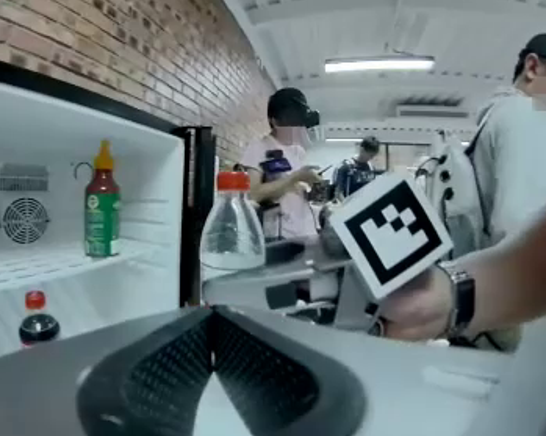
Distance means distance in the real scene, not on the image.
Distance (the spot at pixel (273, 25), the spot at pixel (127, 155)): 92 inches
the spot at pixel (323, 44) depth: 96 inches
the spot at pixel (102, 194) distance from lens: 11 inches
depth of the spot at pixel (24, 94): 5 inches
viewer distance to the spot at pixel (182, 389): 3 inches
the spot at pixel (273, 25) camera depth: 76 inches
